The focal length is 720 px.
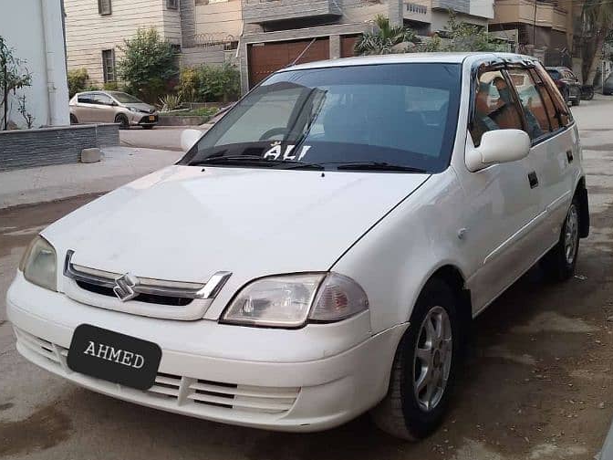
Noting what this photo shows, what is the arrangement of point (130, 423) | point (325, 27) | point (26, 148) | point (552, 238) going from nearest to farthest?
point (130, 423)
point (552, 238)
point (26, 148)
point (325, 27)

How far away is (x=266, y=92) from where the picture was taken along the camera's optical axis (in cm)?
450

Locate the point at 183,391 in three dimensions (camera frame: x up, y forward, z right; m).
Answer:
(-0.59, 2.64, -0.45)

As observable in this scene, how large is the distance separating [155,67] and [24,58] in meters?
16.1

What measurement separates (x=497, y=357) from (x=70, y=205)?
6.89 m

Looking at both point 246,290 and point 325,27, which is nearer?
point 246,290

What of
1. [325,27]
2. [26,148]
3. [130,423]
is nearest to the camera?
[130,423]

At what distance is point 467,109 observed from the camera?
3.77 metres

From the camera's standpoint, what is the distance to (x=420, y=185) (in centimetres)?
323

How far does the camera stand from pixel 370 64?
422 cm

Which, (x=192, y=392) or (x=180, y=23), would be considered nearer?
(x=192, y=392)

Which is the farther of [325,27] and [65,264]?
[325,27]

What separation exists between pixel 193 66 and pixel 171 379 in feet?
93.7

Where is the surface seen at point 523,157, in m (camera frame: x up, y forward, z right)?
(0.37, 3.70, 1.11)

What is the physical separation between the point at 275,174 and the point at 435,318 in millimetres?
1063

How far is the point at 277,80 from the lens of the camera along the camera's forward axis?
454 cm

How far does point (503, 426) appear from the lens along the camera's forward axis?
130 inches

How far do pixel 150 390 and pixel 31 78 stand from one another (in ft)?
40.8

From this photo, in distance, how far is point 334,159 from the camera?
3644 mm

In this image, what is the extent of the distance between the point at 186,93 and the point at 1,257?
22.7 meters

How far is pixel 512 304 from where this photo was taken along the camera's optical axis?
5.03m

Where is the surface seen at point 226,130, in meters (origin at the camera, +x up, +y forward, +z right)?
(0.61, 4.37, -0.49)

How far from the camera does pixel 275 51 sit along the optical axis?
28861 mm
